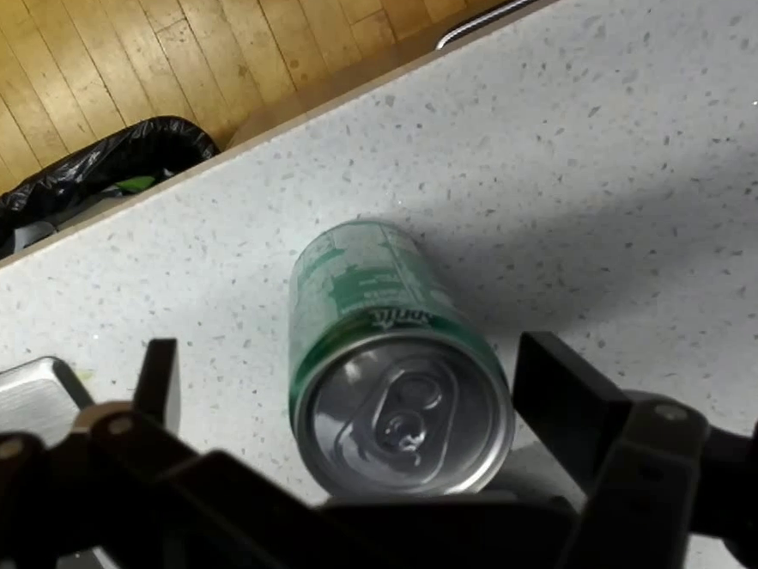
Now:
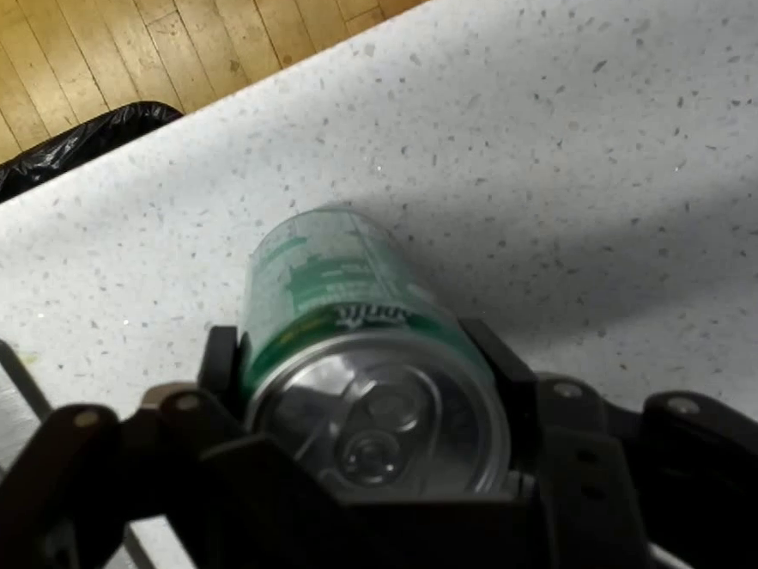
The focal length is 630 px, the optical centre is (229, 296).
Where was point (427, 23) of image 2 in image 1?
[441, 76]
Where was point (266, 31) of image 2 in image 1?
[273, 36]
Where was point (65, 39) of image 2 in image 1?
[77, 49]
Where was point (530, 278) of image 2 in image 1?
[536, 296]
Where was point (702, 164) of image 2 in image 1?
[688, 194]
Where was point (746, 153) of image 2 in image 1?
[727, 183]
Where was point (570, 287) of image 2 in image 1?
[572, 303]
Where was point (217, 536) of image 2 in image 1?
on the gripper
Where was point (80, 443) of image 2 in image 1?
on the gripper
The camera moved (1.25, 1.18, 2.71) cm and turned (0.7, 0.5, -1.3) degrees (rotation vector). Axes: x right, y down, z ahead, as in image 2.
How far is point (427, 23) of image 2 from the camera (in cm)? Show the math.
Match in image 1: (441, 76)
Lens distortion: small
With the camera's turn undone = (441, 76) rotated by (-0.7, -0.5, 1.3) degrees = (439, 90)
Disparity in y = 90 − 23 = 67 px
Pixels from centre = 90 − 296 = -206 px
Depth = (focal length × move down − pixels from centre × move ahead) ÷ disparity = (630 × 1.18 − (-206) × 2.71) ÷ 67 = (743.4 − (-558.26)) ÷ 67 = 1301.66 ÷ 67 = 19.4 cm
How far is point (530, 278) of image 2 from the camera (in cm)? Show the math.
Match in image 1: (536, 296)
Lens distortion: small
With the camera's turn undone = (536, 296) rotated by (-0.7, -0.5, 1.3) degrees = (529, 311)
Disparity in y = 311 − 278 = 33 px
Pixels from centre = 311 − 296 = 15 px
Depth = (focal length × move down − pixels from centre × move ahead) ÷ disparity = (630 × 1.18 − 15 × 2.71) ÷ 33 = (743.4 − 40.65) ÷ 33 = 702.75 ÷ 33 = 21.3 cm
